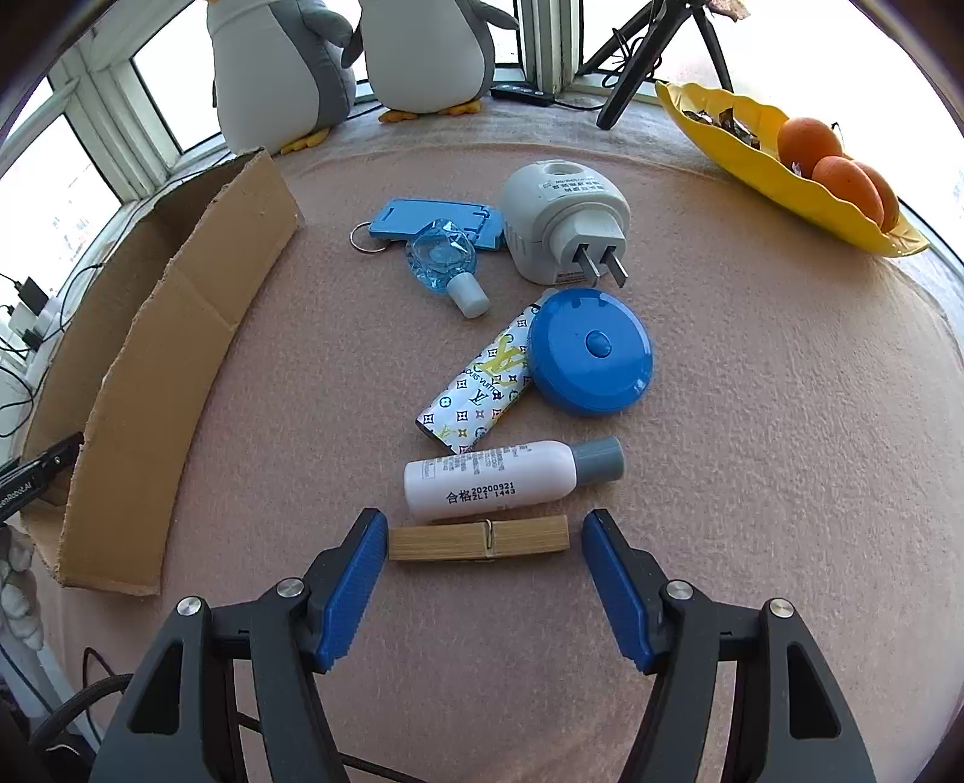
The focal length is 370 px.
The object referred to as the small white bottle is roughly 7.0 centimeters long.
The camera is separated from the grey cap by 11.3 centimeters.
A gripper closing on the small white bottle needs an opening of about 1.8 centimeters.
